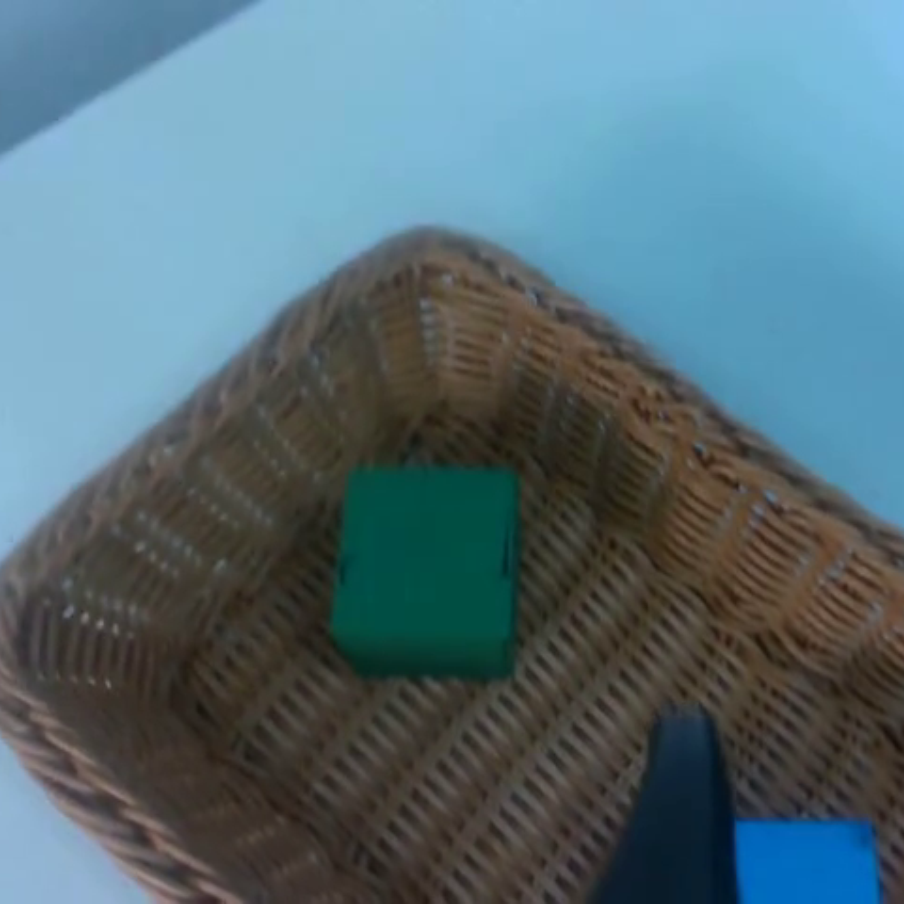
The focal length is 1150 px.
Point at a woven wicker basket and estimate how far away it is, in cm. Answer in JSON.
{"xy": [168, 686], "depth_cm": 34.9}
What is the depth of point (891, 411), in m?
0.419
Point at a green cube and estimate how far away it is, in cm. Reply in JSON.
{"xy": [428, 556], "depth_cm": 31.8}
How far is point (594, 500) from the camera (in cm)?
38.0
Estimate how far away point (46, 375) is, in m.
0.405
